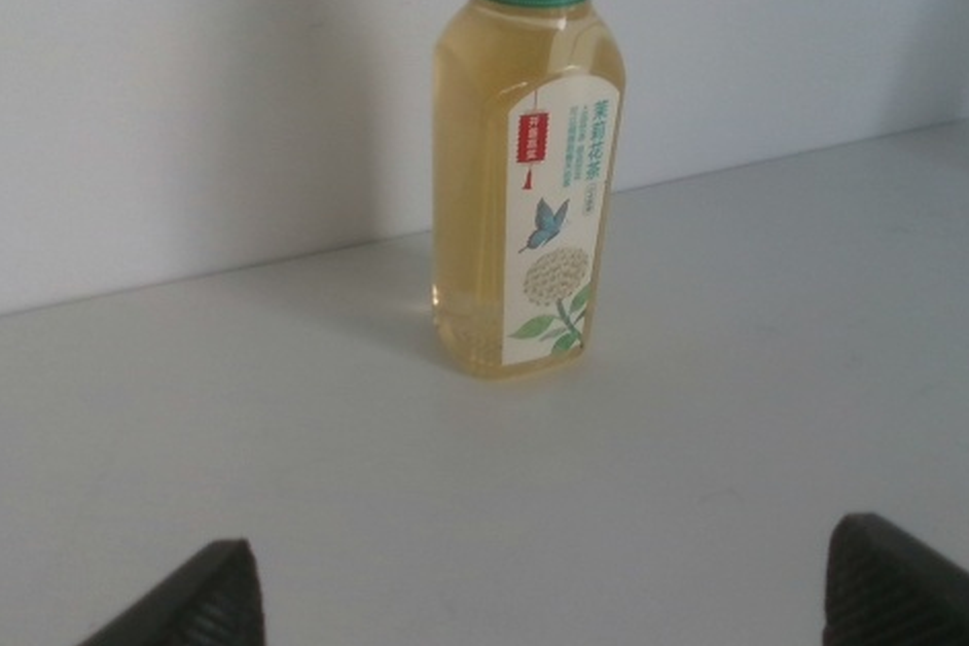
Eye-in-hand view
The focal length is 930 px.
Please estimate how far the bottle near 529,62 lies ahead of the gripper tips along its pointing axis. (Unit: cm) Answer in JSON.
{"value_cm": 22.0}
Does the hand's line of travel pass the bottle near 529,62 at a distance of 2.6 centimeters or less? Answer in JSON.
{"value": false}
